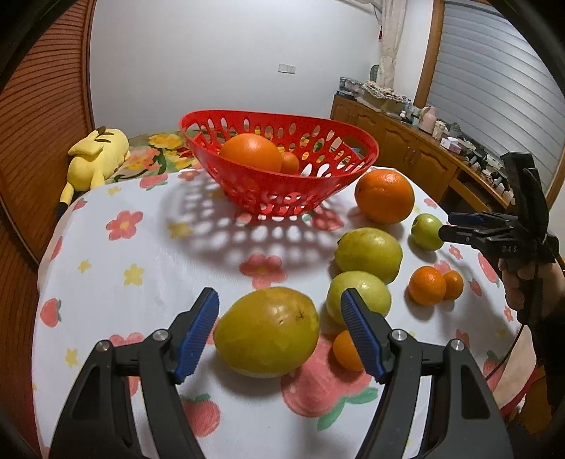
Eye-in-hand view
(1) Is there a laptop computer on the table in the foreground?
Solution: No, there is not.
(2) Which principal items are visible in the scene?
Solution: Basket, assorted fruit, yellow toy, patterned tablecloth, wooden cabinet, window blind, black gripper
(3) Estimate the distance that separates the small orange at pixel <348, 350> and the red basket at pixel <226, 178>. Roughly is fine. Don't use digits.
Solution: one hundred eighty millimetres
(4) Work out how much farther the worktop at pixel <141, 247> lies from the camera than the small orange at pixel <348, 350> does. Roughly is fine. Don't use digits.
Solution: sixty-five millimetres
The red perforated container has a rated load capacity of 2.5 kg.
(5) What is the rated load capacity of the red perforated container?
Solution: 2.5 kg
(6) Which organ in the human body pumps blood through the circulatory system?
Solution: The heart
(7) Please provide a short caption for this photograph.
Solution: Fruit and a red basket on a floral tablecloth
